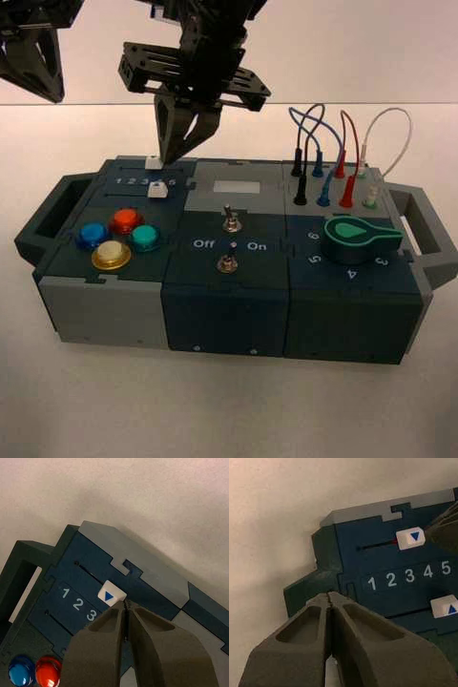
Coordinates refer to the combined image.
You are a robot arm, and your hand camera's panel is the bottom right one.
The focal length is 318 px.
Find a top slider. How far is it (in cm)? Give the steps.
Location: (410, 538)
Edges: (396, 541), (424, 535)
Size in the image = √((424 - 396)² + (541 - 535)²) = 29 px
Physical size ≈ 2.0 cm
Distance = focal length · physical size / size in the image = 318 · 2.0 / 29 = 21.9 cm
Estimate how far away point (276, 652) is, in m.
0.083
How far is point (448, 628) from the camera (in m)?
0.244
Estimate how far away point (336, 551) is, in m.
0.239
